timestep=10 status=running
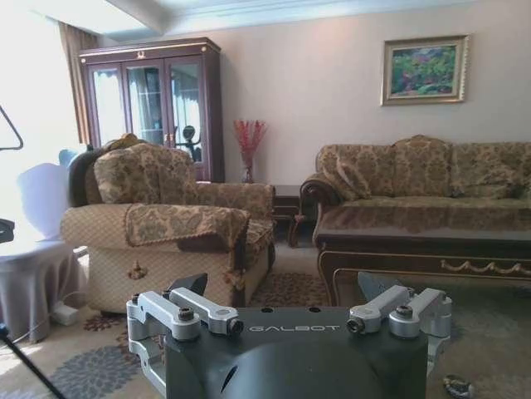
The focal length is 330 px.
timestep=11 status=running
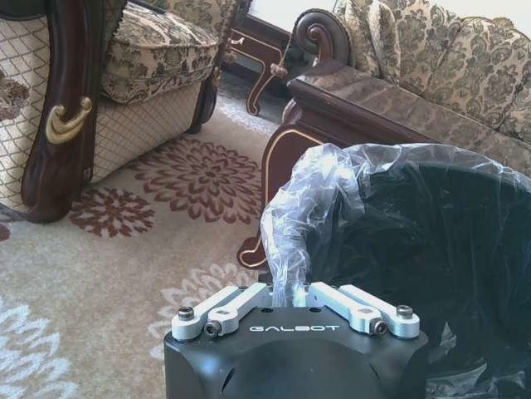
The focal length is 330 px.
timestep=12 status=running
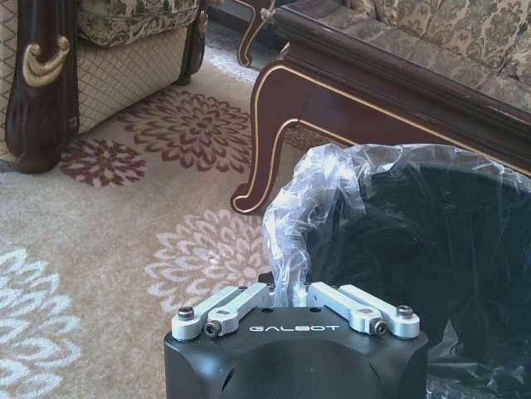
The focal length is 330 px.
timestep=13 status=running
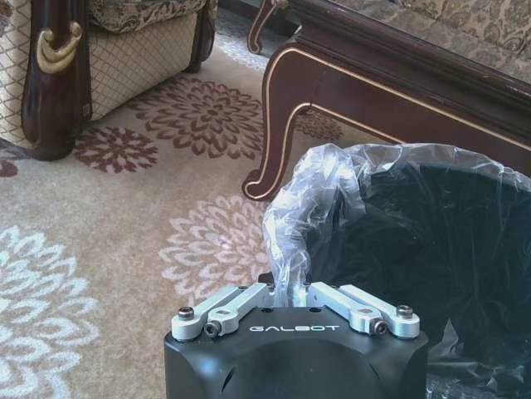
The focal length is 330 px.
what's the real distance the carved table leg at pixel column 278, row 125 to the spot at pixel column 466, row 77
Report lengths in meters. Around 0.39 metres.
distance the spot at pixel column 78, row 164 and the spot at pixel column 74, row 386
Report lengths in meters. Roughly 0.53 metres in a straight line.
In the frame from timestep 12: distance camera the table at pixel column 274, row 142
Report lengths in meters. 0.78 metres.
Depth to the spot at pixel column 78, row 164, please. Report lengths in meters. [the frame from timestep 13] About 0.81 metres.
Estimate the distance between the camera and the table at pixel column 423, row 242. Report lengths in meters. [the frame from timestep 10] The camera is 1.60 metres from the table at pixel column 423, row 242.
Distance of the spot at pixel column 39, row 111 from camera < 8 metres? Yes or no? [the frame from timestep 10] yes
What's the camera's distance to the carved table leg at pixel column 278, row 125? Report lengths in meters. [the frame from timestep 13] Looks like 0.78 metres.
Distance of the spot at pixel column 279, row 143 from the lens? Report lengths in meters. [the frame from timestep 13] 0.80 metres from the camera.
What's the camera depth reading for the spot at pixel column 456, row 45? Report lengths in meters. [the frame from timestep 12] It's about 2.01 metres away.
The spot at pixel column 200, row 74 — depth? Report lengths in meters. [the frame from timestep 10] Roughly 3.40 metres.
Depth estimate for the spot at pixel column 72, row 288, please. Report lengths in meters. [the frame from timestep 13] Somewhere near 0.58 metres.
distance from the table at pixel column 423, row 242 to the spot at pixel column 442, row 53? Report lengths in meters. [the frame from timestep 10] roughly 2.55 metres
